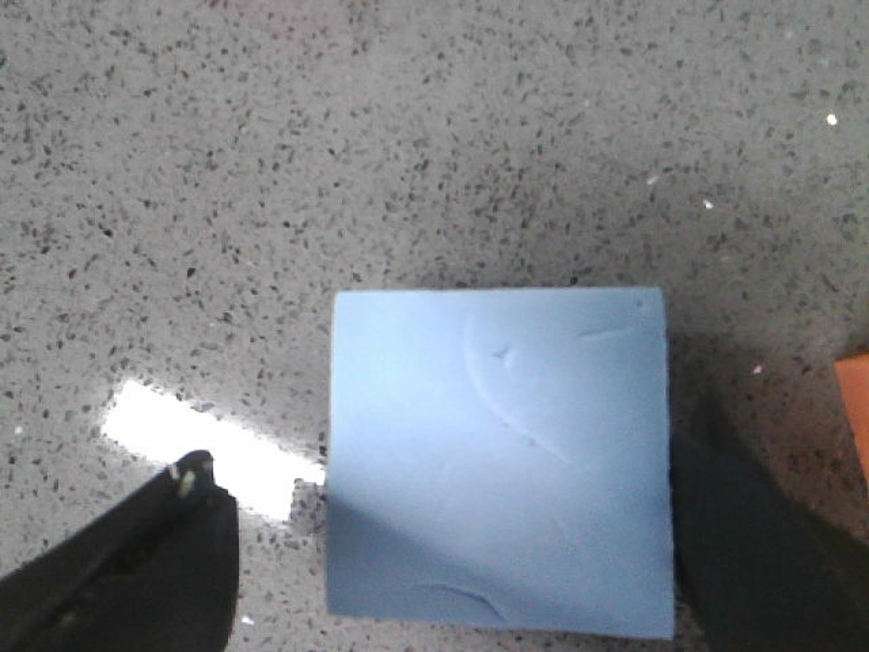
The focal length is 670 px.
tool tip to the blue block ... 0.9 cm
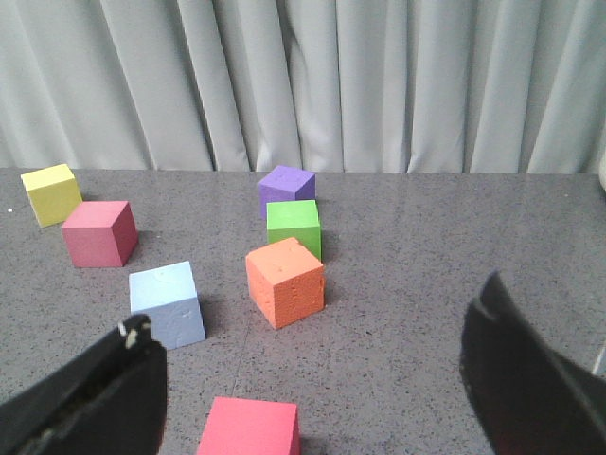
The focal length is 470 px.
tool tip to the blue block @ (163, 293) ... 35.8 cm
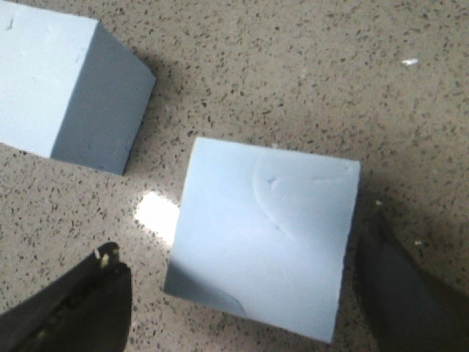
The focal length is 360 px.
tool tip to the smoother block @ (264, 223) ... 1.6 cm
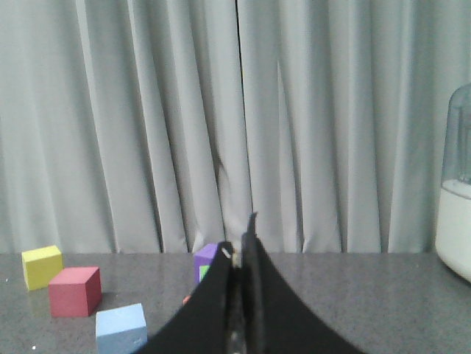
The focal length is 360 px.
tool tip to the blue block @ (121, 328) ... 40.7 cm
